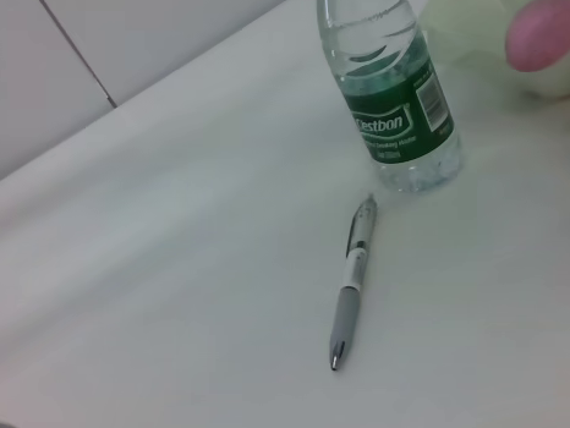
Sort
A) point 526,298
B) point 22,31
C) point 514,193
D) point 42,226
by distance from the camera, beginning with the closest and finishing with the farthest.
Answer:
1. point 526,298
2. point 514,193
3. point 42,226
4. point 22,31

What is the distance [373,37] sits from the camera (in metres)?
0.424

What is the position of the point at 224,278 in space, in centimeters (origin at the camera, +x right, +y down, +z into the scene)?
(-4.1, 4.4, 50.5)

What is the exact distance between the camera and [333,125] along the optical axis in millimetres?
612

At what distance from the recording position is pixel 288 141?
2.047 feet

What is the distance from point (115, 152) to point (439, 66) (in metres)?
0.349

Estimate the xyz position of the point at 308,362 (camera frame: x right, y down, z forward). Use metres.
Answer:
(0.013, 0.081, 0.405)

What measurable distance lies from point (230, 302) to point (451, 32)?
0.260 meters

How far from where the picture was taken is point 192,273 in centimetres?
52.9

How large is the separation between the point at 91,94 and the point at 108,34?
0.235ft

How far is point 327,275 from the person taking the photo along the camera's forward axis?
1.502 ft

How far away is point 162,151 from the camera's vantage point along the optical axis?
0.724 metres

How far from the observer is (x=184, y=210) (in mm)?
609

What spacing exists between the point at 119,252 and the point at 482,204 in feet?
0.976

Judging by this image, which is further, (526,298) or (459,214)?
(459,214)

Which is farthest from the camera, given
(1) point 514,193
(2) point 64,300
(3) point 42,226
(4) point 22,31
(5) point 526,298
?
(4) point 22,31

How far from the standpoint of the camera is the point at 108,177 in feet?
2.394

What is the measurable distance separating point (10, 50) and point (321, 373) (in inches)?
23.14

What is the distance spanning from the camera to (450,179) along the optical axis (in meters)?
0.478

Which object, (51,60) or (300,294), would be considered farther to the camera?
(51,60)

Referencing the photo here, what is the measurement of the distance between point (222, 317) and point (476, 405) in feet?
0.617

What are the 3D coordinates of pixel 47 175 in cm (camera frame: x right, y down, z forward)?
(-25.2, -4.1, 80.8)
